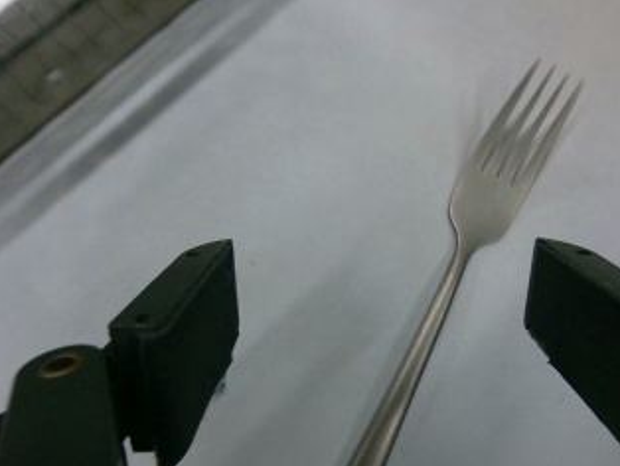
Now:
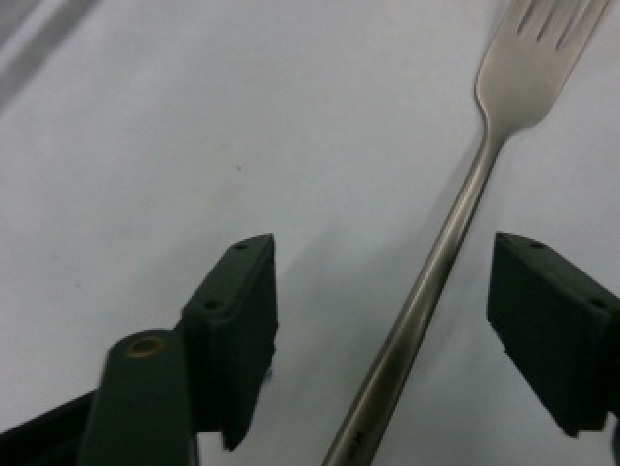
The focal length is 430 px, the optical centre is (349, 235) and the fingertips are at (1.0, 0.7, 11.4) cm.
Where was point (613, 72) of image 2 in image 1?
[555, 203]
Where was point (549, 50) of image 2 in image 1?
[506, 184]
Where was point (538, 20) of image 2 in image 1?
[496, 161]
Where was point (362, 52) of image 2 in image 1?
[359, 176]
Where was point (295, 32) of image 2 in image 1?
[305, 157]
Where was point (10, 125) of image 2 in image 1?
[60, 216]
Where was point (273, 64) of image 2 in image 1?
[286, 180]
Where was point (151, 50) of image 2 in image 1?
[187, 162]
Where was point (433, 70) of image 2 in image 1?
[415, 194]
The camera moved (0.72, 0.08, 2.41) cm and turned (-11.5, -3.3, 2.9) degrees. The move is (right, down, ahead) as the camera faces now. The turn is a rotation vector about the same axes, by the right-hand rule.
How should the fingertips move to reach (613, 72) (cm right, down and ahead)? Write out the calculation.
In image 1: (555, 203)
Lens distortion: small, but the shift is too small to rely on once the turn is undone
Depth by eye ≈ 12.2 cm
Right of the camera = (x - centre x) * depth / focal length = (613 - 349) * 12.2 / 430 = 7.5 cm
Down from the camera = (y - centre y) * depth / focal length = (72 - 235) * 12.2 / 430 = -4.6 cm
Offset = (right, down, depth) - fingertips = (7.5, -4.6, 12.2) - (1.0, 0.7, 11.4) = (6.5, -5.3, 0.8) cm
Is that point where the fingertips would close? no
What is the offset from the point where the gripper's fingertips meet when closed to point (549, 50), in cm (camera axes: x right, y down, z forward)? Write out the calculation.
In image 1: (506, 184)
Lens distortion: small
Corrected for the turn = (506, 184) rotated by (11.5, 3.3, -2.9) degrees = (538, 81)
Shift in y = 81 - 50 = 31 px
Pixels from centre = 81 - 235 = -154 px
Depth = (focal length * move down - pixels from centre * move ahead) / shift = (430 * 0.08 - (-154) * 2.41) / 31 = (34.4 - (-371.14)) / 31 = 405.54 / 31 = 13.1 cm
Right of the camera = (x - centre x) * depth / focal length = (549 - 349) * 13.1 / 430 = 6.1 cm
Down from the camera = (y - centre y) * depth / focal length = (50 - 235) * 13.1 / 430 = -5.6 cm
Offset = (right, down, depth) - fingertips = (6.1, -5.6, 13.1) - (1.0, 0.7, 11.4) = (5.1, -6.3, 1.7) cm
Is that point where the fingertips would close? no
